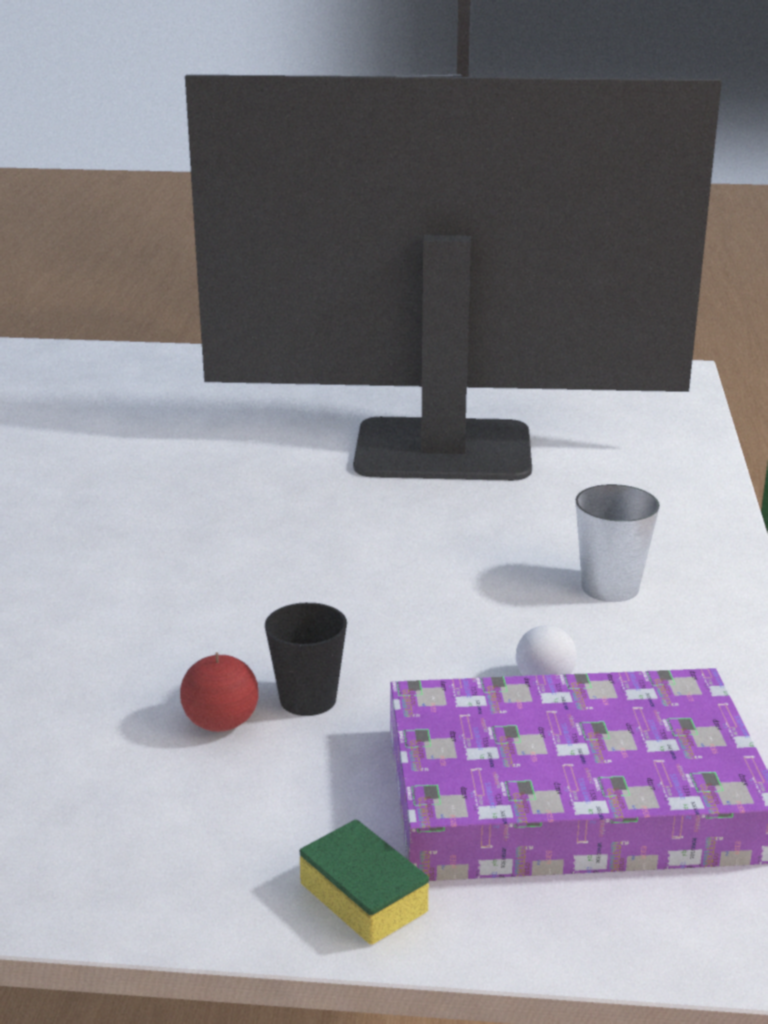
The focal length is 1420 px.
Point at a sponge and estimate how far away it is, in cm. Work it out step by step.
Pixel: (364, 881)
Edges: (318, 839), (411, 921)
Size in the image = sqrt((411 - 318)^2 + (921 - 839)^2) = 124 px
Actual size ≈ 9.4 cm
Distance from the camera = focal length * actual size / size in the image = 1420 * 9.4 / 124 = 107.6 cm
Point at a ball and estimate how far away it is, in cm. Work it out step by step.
Pixel: (546, 652)
Edges: (516, 651), (575, 648)
Size in the image = sqrt((575 - 516)^2 + (651 - 648)^2) = 59 px
Actual size ≈ 5.4 cm
Distance from the camera = focal length * actual size / size in the image = 1420 * 5.4 / 59 = 130.0 cm
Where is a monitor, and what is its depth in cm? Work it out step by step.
Pixel: (450, 244)
Edges: (197, 276), (700, 280)
Size in the image = sqrt((700 - 197)^2 + (280 - 276)^2) = 503 px
Actual size ≈ 59.8 cm
Distance from the camera = focal length * actual size / size in the image = 1420 * 59.8 / 503 = 168.8 cm
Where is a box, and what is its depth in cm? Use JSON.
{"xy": [576, 774], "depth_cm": 111.8}
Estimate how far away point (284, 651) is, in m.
1.243
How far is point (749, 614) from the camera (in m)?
1.437
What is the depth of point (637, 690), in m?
1.222
